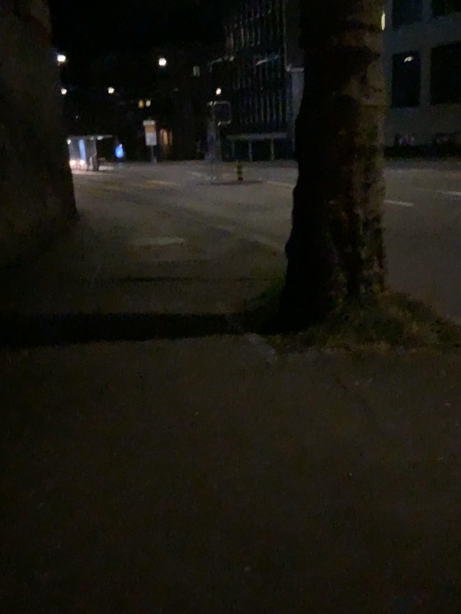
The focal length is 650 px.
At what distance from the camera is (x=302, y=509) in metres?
2.71

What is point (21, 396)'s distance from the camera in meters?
3.95

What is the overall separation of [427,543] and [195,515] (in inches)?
36.0

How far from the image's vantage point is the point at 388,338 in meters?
4.57

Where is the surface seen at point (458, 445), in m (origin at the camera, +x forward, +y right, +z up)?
(3.22, 1.13, -0.68)

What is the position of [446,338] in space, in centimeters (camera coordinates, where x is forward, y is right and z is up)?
(465, 154, -23)

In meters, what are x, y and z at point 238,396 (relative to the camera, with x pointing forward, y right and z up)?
(3.85, 0.04, -0.52)

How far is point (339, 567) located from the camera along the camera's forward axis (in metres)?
2.33

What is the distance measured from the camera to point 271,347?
181 inches

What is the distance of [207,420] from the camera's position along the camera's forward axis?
3.54 metres

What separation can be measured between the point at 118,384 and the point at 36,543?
1.60 metres

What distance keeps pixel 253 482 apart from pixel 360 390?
117 centimetres

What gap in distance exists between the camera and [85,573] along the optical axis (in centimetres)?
234

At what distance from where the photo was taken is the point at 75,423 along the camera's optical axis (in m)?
3.55

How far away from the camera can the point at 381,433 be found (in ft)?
11.0
